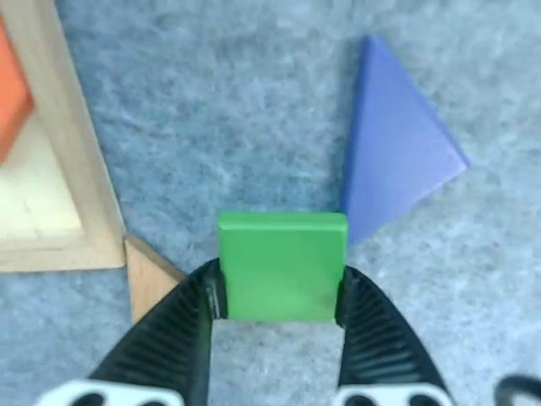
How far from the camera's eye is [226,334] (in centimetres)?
15.6

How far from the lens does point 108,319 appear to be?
0.153m

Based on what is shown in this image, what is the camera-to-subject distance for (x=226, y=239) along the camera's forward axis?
110mm

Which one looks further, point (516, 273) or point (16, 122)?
point (516, 273)

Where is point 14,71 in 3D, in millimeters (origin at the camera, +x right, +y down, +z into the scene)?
(-70, -35, 99)

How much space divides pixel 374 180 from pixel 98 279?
0.107 metres

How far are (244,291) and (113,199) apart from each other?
0.175ft

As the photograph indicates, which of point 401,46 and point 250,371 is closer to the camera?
point 401,46

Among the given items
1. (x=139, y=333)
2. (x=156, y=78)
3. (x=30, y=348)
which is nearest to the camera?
(x=139, y=333)

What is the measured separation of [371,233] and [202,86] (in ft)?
0.233

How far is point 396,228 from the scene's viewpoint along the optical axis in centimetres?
13.1

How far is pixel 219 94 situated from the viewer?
110mm

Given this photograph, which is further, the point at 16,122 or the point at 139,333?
the point at 16,122

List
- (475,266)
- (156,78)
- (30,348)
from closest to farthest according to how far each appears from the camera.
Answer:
1. (156,78)
2. (475,266)
3. (30,348)

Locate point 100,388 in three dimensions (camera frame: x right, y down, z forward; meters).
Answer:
(-0.034, 0.035, 0.072)

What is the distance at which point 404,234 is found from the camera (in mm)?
132

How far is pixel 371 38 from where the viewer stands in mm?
98

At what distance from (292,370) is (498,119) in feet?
0.407

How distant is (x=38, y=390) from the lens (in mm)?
176

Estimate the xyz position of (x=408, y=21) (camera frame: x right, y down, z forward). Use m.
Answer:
(0.033, -0.047, 0.100)

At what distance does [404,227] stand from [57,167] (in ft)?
0.376

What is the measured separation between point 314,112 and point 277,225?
0.114 ft

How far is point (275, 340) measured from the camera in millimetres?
157
